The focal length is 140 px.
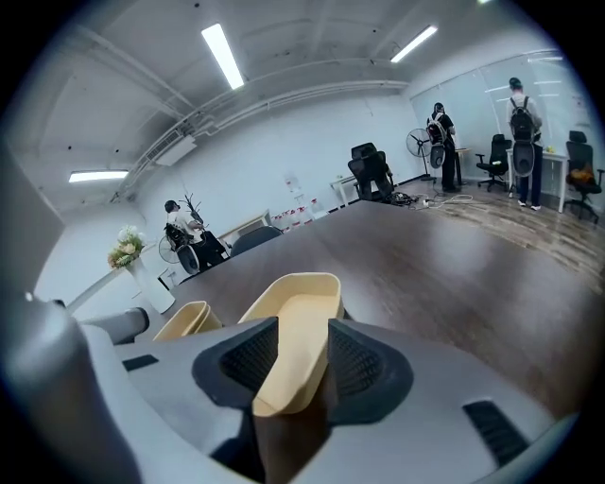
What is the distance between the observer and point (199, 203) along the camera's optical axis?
2.851m

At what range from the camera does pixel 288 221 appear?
2943 millimetres

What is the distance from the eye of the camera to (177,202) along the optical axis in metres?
2.739

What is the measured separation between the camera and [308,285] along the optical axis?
0.208m

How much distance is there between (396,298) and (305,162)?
3.262 metres

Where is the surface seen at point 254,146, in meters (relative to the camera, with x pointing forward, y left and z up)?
(2.587, 1.016, 2.163)

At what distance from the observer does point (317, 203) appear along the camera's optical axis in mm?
2918

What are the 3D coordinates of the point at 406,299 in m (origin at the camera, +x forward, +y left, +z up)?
(0.149, -0.128, -0.063)

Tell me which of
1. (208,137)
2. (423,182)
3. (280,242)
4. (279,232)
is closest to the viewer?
(280,242)

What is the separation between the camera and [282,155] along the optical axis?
2709mm

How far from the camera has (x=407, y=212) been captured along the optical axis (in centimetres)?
33.8

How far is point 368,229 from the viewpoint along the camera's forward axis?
34.4cm

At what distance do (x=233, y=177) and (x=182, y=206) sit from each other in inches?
57.56

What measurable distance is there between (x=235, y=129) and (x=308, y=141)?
161.5 centimetres

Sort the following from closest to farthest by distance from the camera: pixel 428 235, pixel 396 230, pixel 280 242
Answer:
pixel 428 235 < pixel 396 230 < pixel 280 242

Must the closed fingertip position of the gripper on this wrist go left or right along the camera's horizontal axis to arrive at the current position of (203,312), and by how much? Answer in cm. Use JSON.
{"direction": "left", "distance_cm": 16.0}

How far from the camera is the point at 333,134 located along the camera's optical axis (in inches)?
103.51

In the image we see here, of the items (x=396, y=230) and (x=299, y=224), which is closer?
(x=396, y=230)

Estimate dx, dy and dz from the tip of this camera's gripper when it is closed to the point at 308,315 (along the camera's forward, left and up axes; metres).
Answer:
(0.080, -0.015, -0.039)

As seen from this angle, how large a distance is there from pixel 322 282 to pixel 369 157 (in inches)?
79.08

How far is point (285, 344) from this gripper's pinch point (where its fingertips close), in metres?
0.086

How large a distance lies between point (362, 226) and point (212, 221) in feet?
11.659

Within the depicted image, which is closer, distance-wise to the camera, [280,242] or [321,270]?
[321,270]

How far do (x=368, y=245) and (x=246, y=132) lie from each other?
355.2 centimetres

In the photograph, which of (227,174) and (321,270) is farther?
(227,174)

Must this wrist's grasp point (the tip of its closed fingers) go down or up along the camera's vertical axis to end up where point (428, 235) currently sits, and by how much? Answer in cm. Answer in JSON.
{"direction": "up", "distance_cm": 7.8}

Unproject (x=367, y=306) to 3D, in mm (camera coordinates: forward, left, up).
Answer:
(167, -83, -75)
